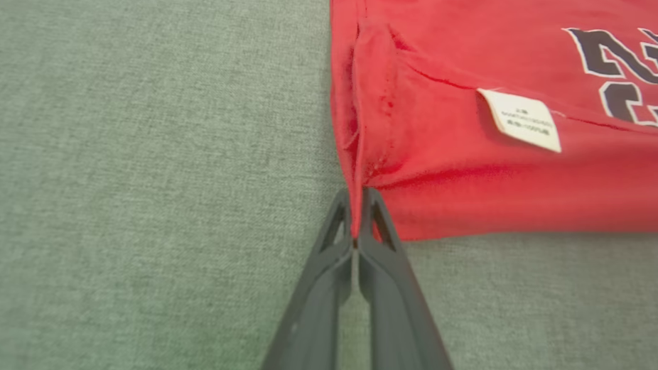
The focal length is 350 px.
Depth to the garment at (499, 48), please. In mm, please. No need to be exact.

189 millimeters

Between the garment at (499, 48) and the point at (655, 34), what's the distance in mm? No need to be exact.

142 millimeters

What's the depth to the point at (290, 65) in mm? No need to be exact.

161 millimeters

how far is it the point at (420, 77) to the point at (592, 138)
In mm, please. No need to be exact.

83 millimeters

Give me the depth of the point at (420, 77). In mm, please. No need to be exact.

163 millimeters

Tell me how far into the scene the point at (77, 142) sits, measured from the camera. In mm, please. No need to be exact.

132 millimeters

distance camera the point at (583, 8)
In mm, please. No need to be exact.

224 millimeters

